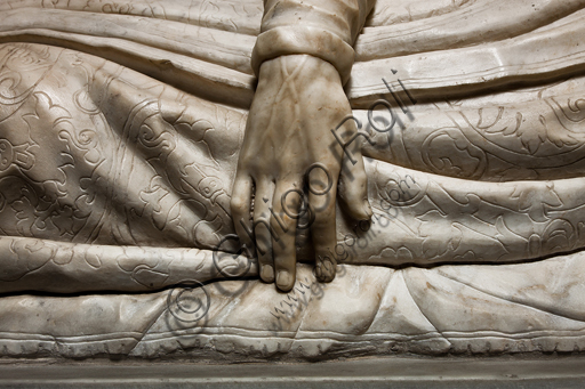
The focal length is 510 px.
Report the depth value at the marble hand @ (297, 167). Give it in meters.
Around 0.404 m
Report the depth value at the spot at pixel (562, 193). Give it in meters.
Around 0.423 m
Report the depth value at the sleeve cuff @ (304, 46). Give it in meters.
Around 0.392 m
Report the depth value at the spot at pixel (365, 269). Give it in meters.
Around 0.438 m
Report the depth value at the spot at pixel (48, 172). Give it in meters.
Around 0.409 m
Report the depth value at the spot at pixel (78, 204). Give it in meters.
Around 0.418 m
